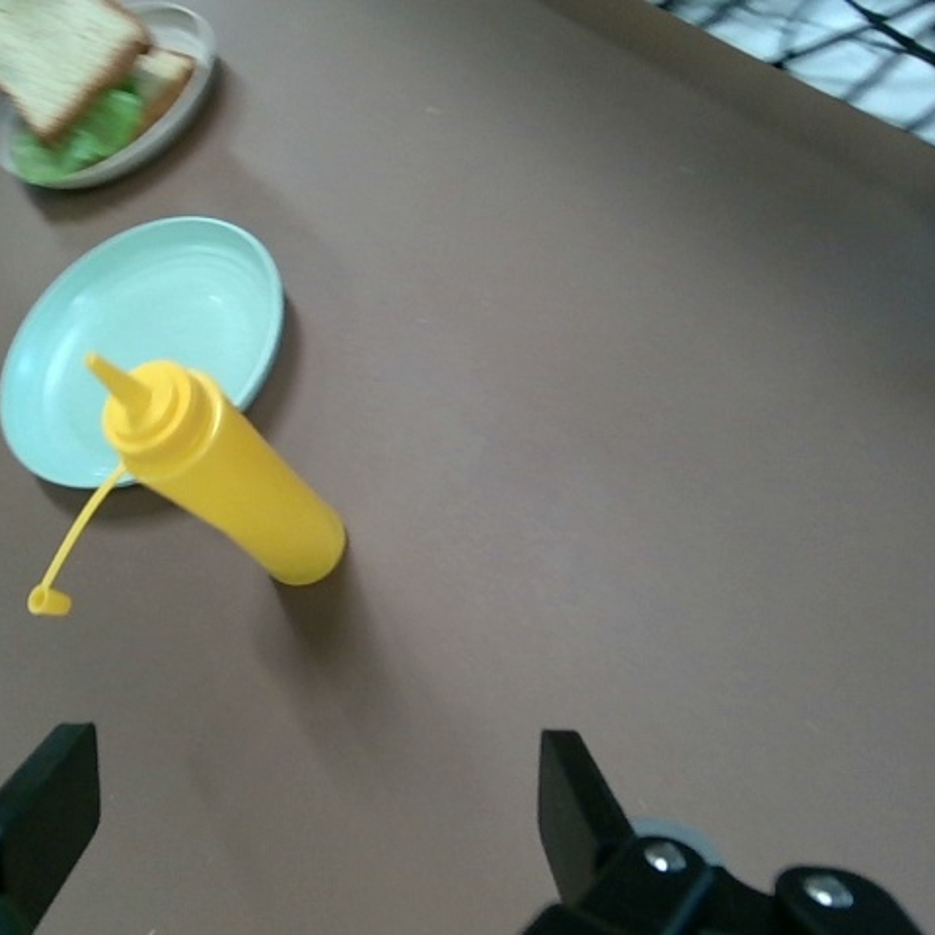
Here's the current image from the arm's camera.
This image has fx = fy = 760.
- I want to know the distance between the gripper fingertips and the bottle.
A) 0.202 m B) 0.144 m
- B
